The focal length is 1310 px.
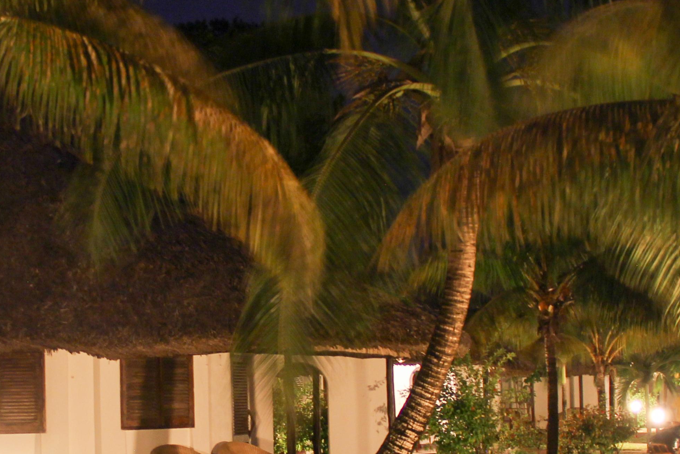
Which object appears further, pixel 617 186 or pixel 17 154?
pixel 17 154

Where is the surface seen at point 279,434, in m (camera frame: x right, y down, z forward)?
(-0.95, 3.27, 20.46)

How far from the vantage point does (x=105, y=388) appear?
55.0 feet

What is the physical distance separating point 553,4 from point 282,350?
5960mm

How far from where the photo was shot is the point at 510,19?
1421 cm

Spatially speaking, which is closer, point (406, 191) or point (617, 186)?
point (617, 186)

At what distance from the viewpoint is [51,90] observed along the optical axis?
8520 millimetres

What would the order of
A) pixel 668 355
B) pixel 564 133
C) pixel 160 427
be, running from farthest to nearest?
1. pixel 668 355
2. pixel 160 427
3. pixel 564 133

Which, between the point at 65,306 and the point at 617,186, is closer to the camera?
the point at 617,186

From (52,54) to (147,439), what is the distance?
9844 millimetres

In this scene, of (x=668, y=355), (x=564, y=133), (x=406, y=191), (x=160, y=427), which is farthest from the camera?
(x=668, y=355)

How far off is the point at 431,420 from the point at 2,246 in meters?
6.24

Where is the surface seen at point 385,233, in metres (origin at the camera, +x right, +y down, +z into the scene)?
(0.41, 0.07, 11.98)

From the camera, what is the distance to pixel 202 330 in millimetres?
15810

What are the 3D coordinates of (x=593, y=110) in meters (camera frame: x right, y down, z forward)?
(1.68, -0.76, 9.05)

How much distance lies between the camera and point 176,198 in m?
11.2

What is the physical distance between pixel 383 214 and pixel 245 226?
502cm

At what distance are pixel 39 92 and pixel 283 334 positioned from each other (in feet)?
10.4

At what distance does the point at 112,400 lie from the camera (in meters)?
16.8

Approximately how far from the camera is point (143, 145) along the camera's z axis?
8.75 m

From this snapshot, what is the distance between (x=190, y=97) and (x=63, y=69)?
32.5 inches

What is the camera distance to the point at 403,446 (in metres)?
15.8

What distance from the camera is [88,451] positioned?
1648cm
